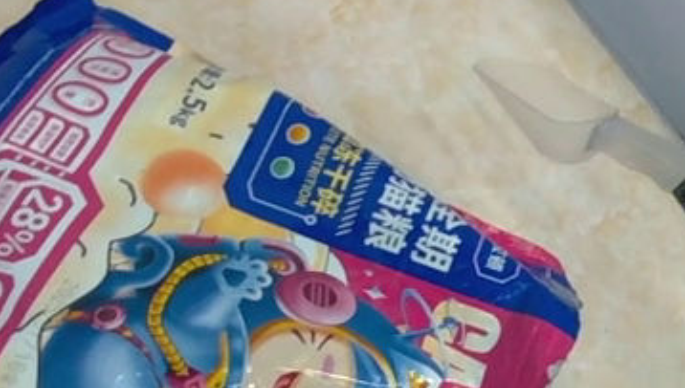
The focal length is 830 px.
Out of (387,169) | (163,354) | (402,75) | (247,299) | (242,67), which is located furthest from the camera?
(402,75)

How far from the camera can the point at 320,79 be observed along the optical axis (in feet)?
2.204

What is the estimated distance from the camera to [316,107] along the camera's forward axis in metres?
0.658

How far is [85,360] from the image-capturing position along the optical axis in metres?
0.356

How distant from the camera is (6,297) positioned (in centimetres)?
37.3

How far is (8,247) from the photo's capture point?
0.386m

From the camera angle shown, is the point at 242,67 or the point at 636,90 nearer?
the point at 242,67

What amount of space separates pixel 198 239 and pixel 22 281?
0.074 meters

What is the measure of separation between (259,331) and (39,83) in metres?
0.169

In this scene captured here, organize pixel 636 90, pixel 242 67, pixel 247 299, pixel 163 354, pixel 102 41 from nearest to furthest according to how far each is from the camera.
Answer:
pixel 163 354
pixel 247 299
pixel 102 41
pixel 242 67
pixel 636 90

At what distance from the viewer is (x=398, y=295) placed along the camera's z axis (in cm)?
40.2

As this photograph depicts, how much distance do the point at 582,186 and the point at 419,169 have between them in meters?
0.157

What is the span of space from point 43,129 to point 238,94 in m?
0.090

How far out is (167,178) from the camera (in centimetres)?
42.1

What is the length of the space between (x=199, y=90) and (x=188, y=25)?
225mm

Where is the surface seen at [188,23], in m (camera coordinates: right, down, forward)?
(-0.107, -0.121, 0.654)

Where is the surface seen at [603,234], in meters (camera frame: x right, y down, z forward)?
(0.227, 0.033, 0.698)

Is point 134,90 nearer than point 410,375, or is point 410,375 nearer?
point 410,375

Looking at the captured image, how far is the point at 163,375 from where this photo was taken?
35.7 centimetres

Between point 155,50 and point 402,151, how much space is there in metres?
0.245

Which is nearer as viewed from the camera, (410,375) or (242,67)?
(410,375)

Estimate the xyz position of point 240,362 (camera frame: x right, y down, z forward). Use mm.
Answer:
(-43, 72, 363)

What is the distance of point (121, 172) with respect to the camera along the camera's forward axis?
16.52 inches
